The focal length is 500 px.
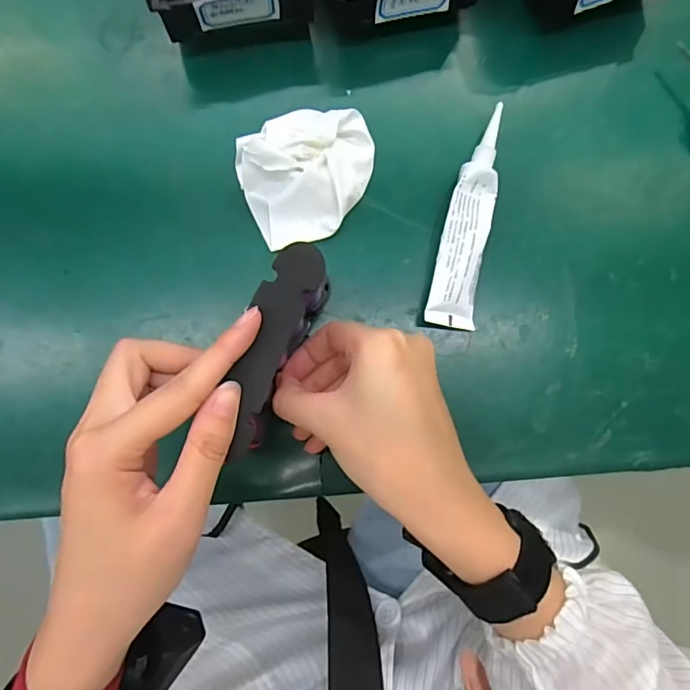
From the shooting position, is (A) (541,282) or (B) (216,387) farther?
(A) (541,282)

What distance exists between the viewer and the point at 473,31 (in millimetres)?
369

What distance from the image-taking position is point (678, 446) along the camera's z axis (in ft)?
1.140

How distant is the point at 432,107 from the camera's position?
355mm

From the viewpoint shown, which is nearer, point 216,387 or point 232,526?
point 216,387

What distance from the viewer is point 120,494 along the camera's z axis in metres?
0.204

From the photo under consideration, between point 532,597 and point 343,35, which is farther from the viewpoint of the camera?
point 343,35

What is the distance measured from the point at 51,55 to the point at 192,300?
0.196 metres

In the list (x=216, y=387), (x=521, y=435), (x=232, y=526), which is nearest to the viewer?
(x=216, y=387)

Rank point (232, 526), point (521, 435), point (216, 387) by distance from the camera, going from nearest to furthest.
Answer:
1. point (216, 387)
2. point (521, 435)
3. point (232, 526)

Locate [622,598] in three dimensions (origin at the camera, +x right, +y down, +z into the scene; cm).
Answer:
(14.2, 13.0, 25.7)

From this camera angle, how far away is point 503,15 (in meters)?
0.367

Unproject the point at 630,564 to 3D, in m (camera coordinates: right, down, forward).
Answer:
(0.699, 0.537, 1.230)

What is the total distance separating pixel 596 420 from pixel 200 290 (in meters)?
0.285

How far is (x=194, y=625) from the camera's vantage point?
0.958 feet

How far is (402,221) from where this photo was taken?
34.5cm

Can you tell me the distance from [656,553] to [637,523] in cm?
8.1

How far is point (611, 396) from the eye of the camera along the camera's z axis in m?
0.348

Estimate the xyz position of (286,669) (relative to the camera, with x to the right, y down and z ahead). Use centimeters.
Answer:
(-3.9, 21.7, 33.6)

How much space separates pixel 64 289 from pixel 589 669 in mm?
367

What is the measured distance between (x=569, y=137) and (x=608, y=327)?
139 mm

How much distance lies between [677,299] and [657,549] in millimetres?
1153

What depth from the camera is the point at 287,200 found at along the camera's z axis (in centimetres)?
33.2
